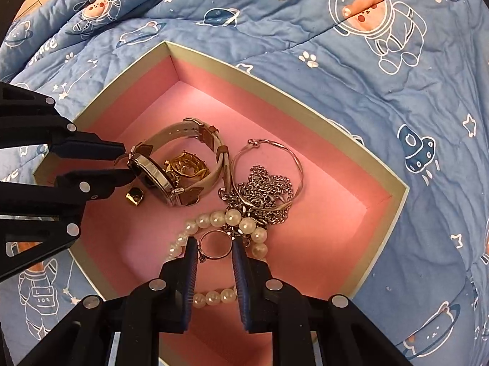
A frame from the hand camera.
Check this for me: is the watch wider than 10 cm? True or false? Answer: false
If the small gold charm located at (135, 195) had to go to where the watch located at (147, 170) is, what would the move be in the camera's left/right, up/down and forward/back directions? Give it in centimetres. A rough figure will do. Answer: 2 to the right, 2 up, 3 back
